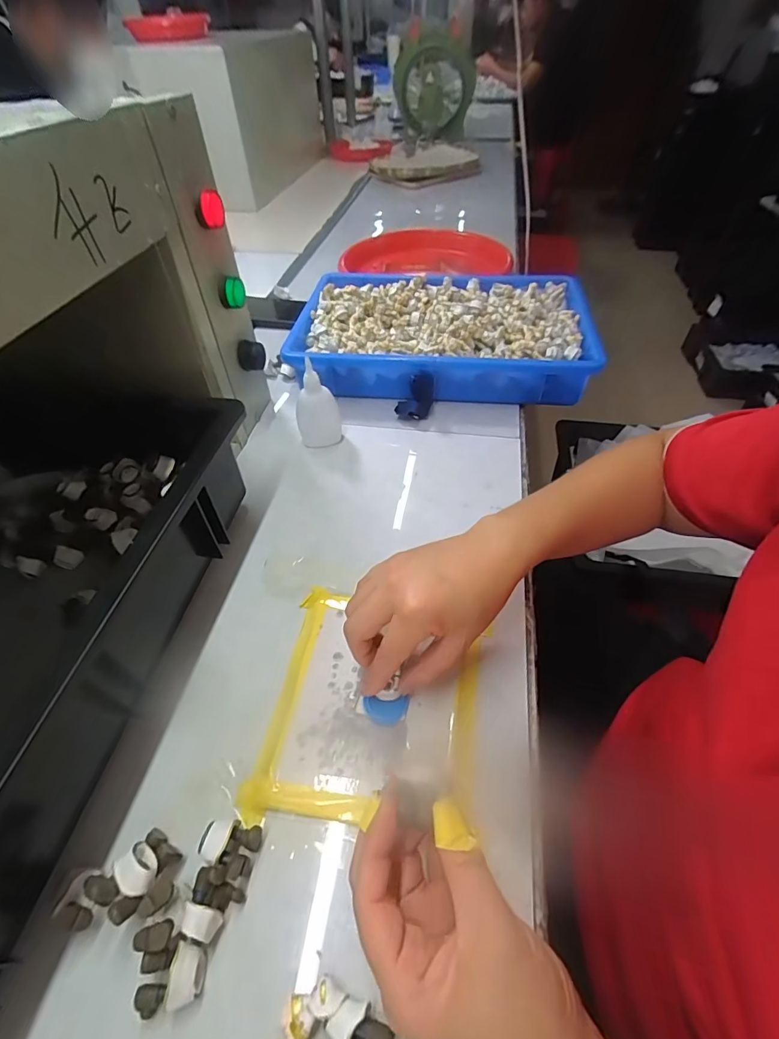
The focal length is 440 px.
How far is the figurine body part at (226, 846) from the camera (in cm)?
24.9
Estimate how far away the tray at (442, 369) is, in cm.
58.1
